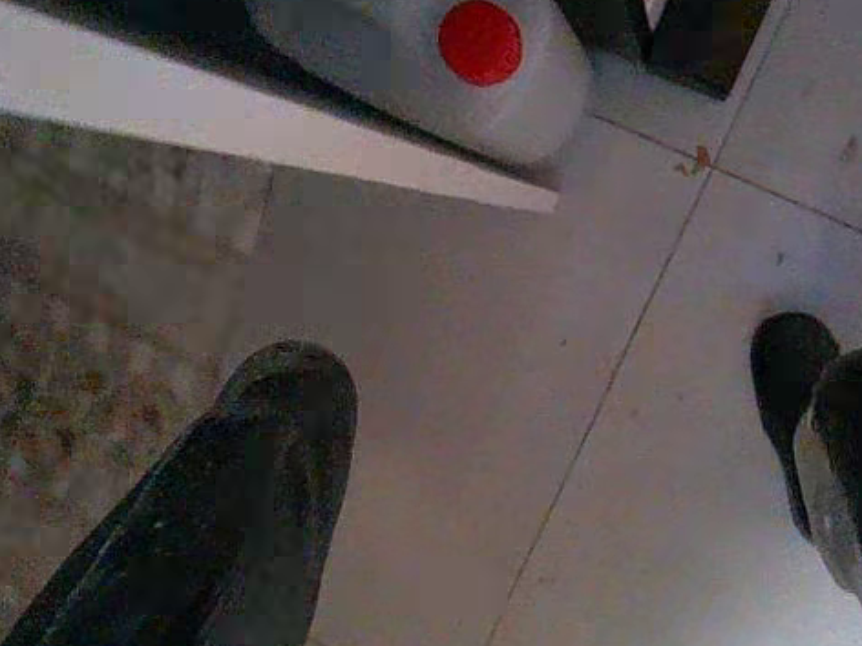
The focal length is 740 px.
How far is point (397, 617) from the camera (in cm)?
72.8
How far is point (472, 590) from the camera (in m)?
0.707
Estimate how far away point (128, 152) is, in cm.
72.7
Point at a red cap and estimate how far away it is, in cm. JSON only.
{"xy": [477, 31], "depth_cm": 37.5}
